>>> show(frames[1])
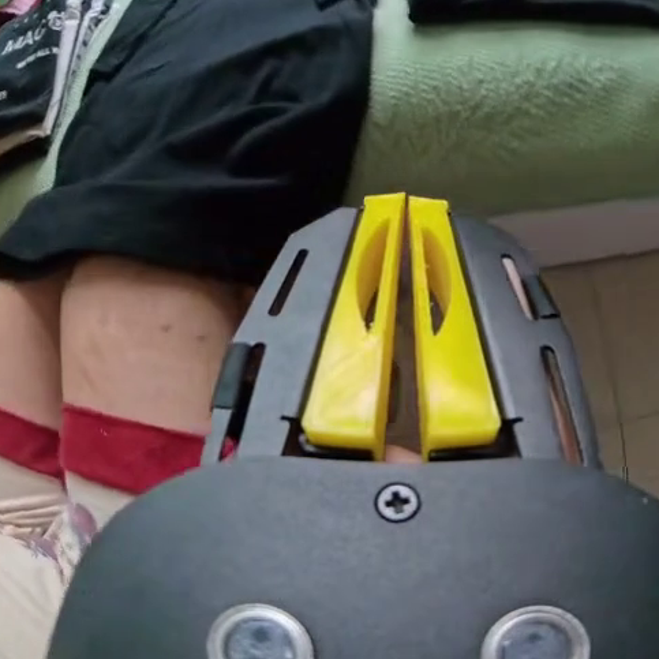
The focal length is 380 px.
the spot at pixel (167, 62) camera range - 44.6 cm
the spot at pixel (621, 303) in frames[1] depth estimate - 63.2 cm
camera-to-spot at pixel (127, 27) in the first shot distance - 52.7 cm
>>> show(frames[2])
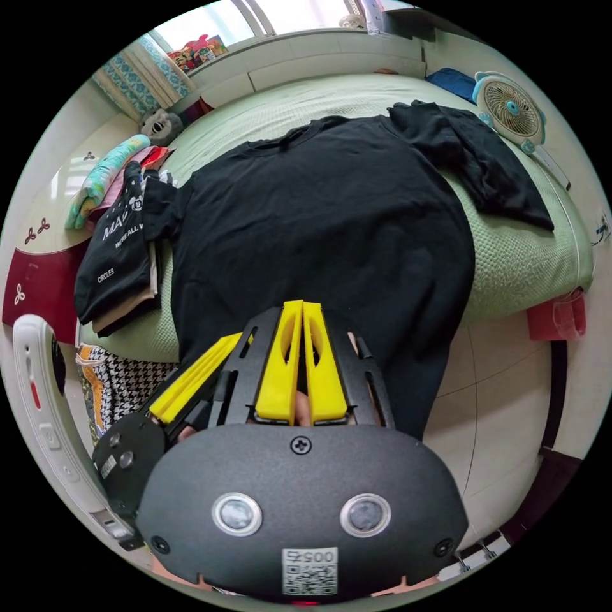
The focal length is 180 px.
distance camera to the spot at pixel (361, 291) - 20.6 cm
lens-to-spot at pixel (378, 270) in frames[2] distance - 20.4 cm
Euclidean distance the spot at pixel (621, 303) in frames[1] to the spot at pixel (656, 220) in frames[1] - 19.8 cm
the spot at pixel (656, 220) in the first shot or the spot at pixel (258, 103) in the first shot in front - The spot at pixel (258, 103) in the first shot
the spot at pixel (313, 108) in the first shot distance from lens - 31.6 cm
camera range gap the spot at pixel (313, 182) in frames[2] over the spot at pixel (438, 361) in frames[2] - 8.5 cm
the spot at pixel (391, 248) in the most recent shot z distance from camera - 20.2 cm
